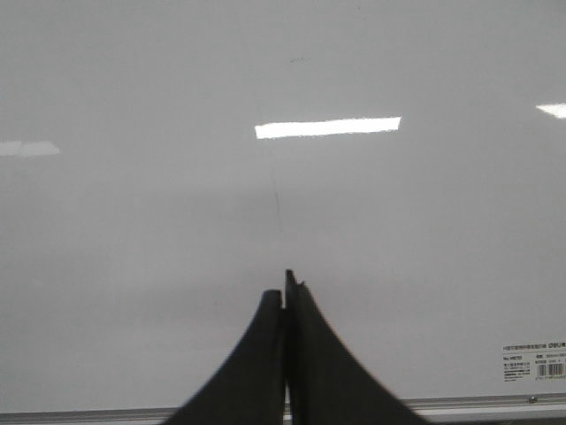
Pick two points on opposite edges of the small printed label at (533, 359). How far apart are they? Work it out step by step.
Physical size ≈ 2.7 cm
Edges: (533, 344), (534, 380)
Size in pixels = √((534 − 533)² + (380 − 344)²) = 36 px
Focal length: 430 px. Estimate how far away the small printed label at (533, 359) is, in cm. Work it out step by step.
Distance = focal length × physical size / size in pixels = 430 × 2.7 / 36 = 32.2 cm
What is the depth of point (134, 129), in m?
0.307
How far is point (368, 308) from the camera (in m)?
0.315
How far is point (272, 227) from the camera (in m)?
0.310
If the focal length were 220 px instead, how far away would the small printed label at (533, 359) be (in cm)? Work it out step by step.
Distance = focal length × physical size / size in pixels = 220 × 2.7 / 36 = 16.5 cm
